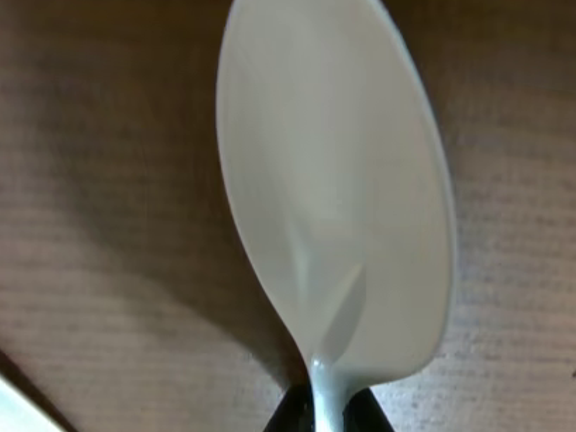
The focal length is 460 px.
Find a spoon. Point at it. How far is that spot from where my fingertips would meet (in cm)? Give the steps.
Where the fingertips would meet: pixel (319, 408), depth ≈ 9.5 cm
Spoon: pixel (335, 170), depth ≈ 6.4 cm
Forward = object depth - fingertip depth = 6.4 - 9.5 = -3.1 cm
Right of the fingertips ≈ 0.3 cm
Down from the fingertips ≈ -4.4 cm
Total distance = √(forward² + right² + down²) = √((-3.1)² + 0.3² + (-4.4)²) = 5.4 cm
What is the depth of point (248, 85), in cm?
6.0
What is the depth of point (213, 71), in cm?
6.1
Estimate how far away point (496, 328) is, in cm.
9.1
